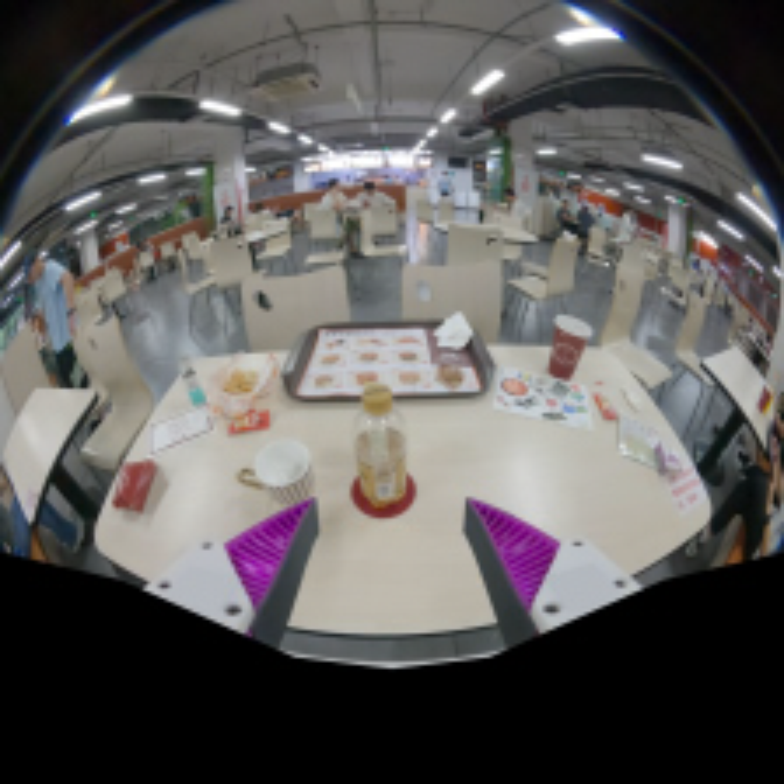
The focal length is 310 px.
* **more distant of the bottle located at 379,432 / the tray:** The tray.
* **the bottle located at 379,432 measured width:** 5.0 cm.
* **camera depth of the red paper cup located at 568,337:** 53.5 cm.
